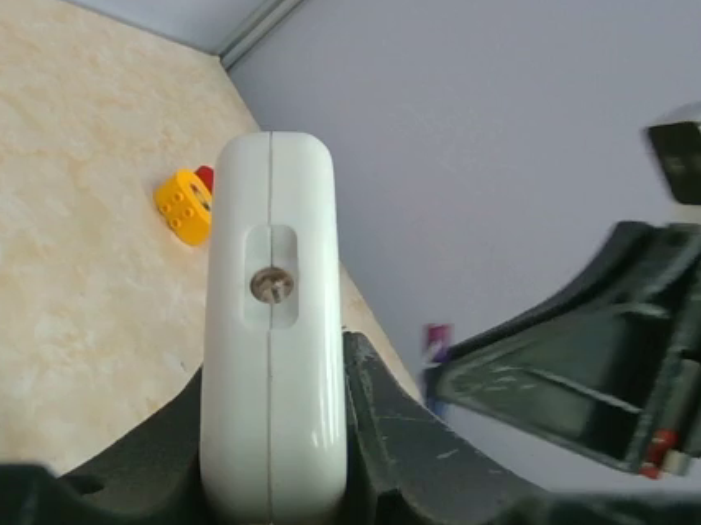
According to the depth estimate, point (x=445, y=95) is 88.0 centimeters from the camera.
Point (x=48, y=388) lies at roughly 41.0 centimeters from the camera.
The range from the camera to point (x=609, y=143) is 80.7 centimeters.
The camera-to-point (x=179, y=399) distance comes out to 10.7 centimeters.
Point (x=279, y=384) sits 8.2 centimeters from the camera.
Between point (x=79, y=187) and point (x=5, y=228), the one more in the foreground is point (x=5, y=228).
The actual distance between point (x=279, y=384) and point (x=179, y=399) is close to 3.2 centimeters.
